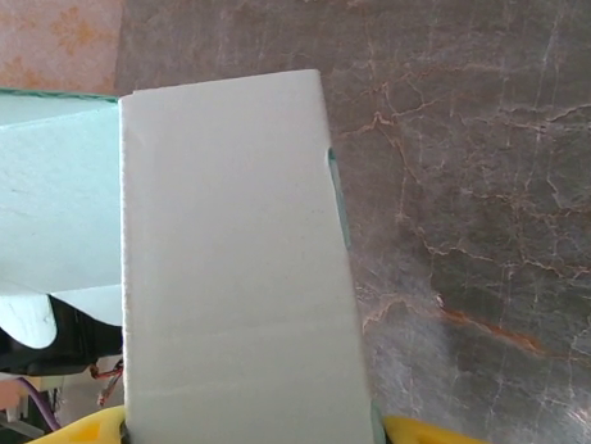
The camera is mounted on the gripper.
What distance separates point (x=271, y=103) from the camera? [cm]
9.8
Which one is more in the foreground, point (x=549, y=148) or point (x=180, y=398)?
point (x=180, y=398)
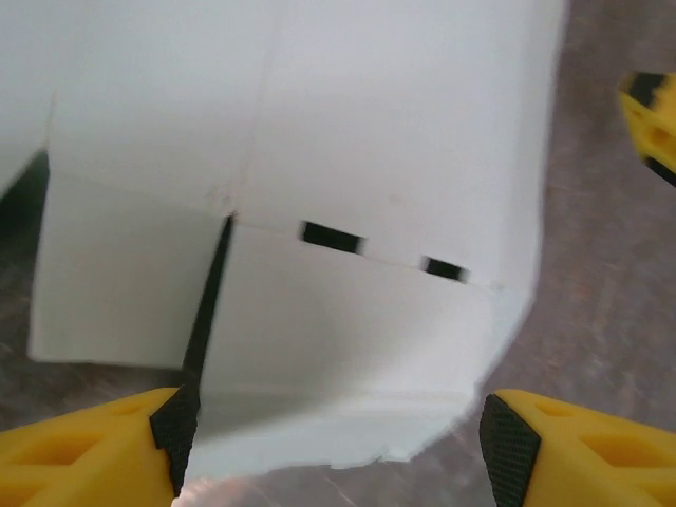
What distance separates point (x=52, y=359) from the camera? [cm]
11.1
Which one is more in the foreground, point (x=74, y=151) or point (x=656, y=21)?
point (x=74, y=151)
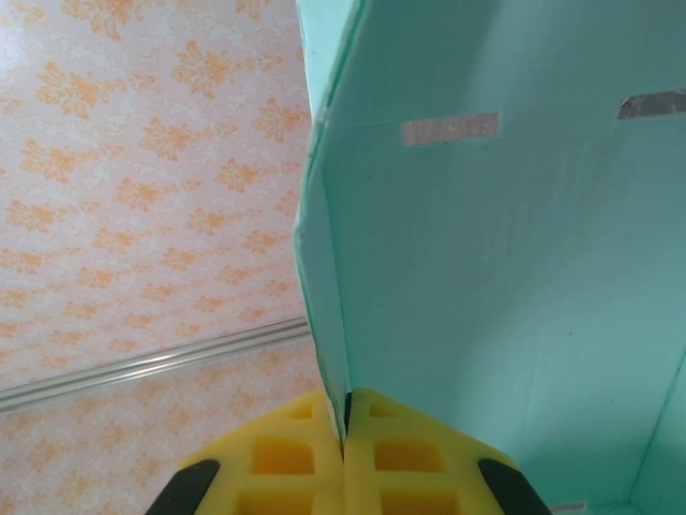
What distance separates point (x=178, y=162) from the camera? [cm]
48.4
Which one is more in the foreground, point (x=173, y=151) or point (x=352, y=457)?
point (x=352, y=457)
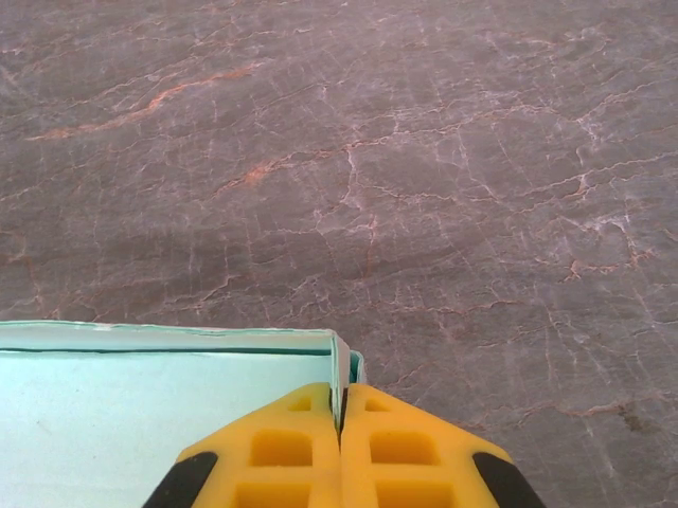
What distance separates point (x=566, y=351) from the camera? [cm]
19.7
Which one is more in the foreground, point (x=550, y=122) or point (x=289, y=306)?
point (x=289, y=306)
